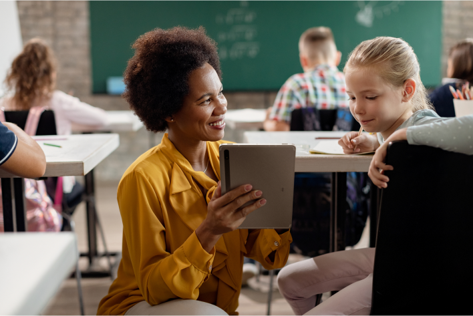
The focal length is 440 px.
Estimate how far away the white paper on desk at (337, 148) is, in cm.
134.2
